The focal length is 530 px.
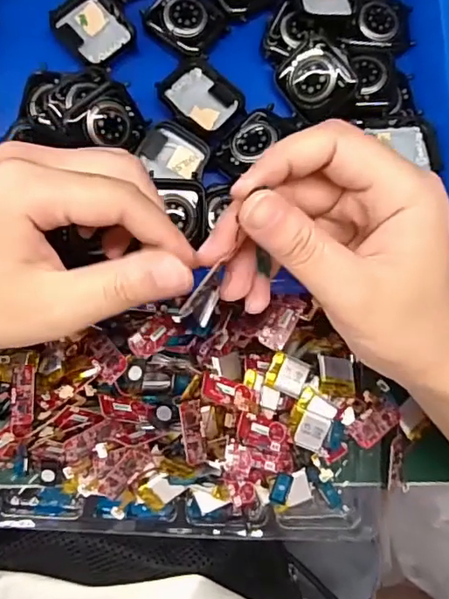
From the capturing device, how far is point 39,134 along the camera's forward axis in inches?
9.98

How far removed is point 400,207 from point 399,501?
685mm

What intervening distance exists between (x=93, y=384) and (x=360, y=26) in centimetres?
25.6

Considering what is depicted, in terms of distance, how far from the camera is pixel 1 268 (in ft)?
0.61

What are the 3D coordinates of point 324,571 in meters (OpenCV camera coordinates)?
(0.085, 0.239, 0.490)

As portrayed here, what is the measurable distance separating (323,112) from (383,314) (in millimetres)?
141

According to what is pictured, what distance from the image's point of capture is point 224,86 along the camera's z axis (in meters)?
0.30

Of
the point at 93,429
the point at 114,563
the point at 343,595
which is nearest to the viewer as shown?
the point at 93,429

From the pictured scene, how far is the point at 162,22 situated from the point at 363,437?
25.3 centimetres

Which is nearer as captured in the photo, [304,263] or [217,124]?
[304,263]

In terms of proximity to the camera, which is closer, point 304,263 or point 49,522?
point 304,263

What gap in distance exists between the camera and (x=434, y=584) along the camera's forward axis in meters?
0.73

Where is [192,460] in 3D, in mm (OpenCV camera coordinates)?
(-17, 76, 255)

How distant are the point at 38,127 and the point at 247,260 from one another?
0.13 meters

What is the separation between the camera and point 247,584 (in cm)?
41.4

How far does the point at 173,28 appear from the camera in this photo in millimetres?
299

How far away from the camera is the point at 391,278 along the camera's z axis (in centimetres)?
20.6

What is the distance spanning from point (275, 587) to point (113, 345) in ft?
0.86

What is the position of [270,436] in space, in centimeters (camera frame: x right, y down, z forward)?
(2.1, 6.7, 26.8)

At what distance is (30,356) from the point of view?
267 mm

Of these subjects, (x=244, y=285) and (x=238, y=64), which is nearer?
(x=244, y=285)

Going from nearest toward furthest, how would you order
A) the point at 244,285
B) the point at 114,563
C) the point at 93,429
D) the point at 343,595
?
1. the point at 244,285
2. the point at 93,429
3. the point at 114,563
4. the point at 343,595

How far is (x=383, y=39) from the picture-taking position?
0.32 metres
